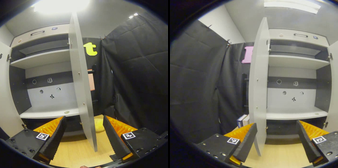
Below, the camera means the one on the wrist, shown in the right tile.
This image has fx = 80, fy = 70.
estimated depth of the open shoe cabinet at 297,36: 29.5 centimeters
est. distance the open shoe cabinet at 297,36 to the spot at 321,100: 48.7 centimeters
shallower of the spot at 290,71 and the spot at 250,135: the spot at 250,135
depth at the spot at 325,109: 27.6 centimeters
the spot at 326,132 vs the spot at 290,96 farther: the spot at 290,96
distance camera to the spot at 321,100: 33.4 centimeters
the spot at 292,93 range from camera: 49.5 centimeters
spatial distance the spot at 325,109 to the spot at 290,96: 27.5 centimeters
